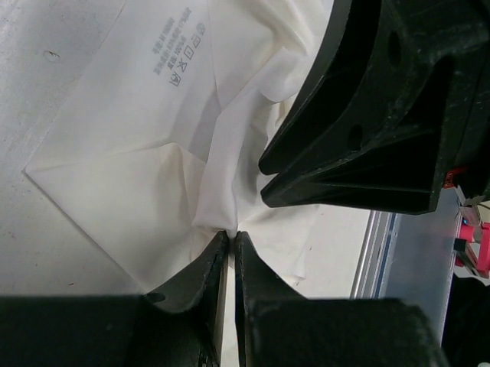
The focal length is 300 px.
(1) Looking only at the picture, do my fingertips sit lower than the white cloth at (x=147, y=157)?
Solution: yes
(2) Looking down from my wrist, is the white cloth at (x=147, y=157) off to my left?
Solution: yes
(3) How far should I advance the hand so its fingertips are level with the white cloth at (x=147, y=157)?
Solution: 24 millimetres
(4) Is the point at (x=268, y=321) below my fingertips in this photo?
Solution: yes
